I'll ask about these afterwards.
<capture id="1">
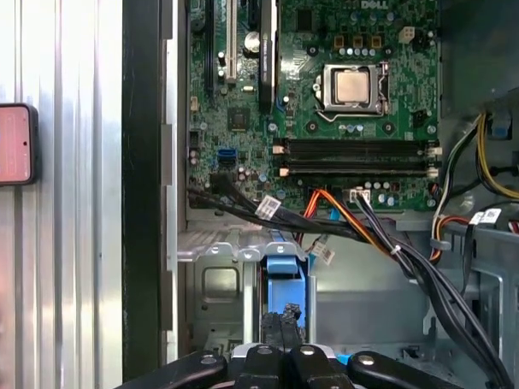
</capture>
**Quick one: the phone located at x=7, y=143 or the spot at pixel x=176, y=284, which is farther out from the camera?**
the phone located at x=7, y=143

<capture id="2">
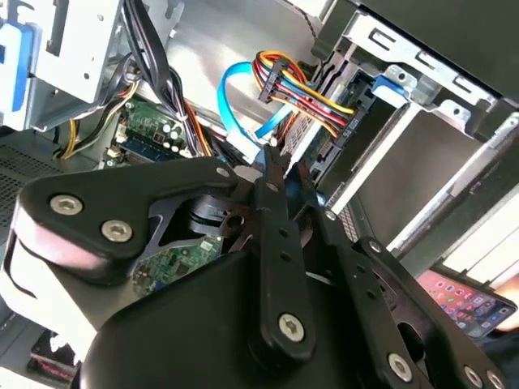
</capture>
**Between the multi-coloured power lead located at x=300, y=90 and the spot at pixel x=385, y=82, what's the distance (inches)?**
1.7 inches

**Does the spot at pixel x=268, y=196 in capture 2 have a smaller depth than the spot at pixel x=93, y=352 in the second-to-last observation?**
yes

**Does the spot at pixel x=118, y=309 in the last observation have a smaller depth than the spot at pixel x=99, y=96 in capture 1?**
yes

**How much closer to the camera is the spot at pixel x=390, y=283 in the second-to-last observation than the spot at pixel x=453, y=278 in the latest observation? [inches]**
2.4 inches

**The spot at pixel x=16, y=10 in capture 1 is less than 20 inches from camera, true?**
yes

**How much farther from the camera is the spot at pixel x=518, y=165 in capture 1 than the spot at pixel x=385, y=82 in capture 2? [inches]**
7.2 inches

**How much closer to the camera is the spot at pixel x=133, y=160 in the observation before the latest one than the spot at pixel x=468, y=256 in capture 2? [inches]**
9.3 inches

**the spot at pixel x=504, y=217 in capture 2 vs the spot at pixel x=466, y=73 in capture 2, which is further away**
the spot at pixel x=504, y=217 in capture 2

